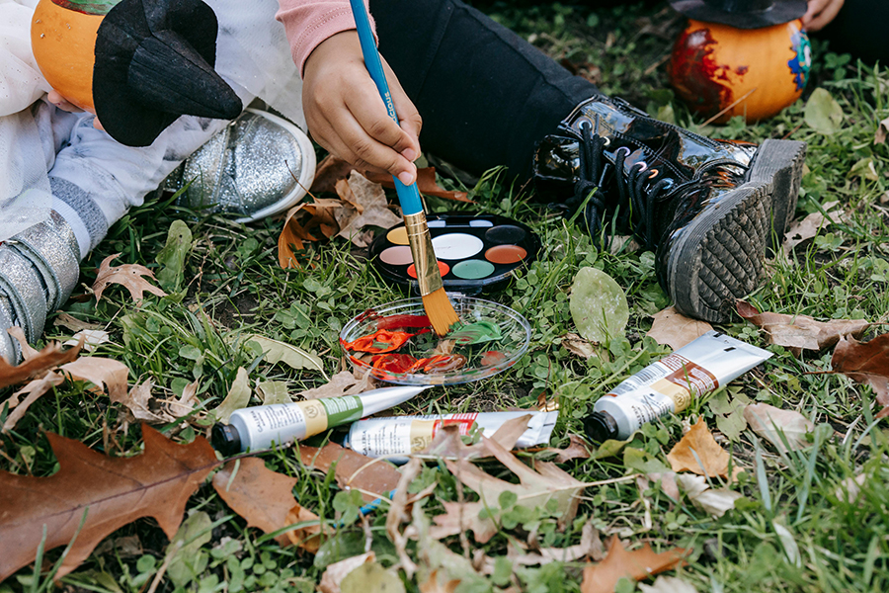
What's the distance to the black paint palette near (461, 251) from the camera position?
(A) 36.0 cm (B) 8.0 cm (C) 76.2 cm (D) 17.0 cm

(C) 76.2 cm

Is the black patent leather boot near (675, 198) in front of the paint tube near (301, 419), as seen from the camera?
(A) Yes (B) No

(B) No

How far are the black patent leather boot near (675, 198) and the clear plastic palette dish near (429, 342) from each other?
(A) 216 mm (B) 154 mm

(A) 216 mm

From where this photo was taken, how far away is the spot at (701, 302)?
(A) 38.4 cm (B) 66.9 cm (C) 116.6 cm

(B) 66.9 cm

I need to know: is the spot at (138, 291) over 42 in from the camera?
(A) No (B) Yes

(A) No

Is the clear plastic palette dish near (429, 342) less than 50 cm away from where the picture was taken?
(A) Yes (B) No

(B) No

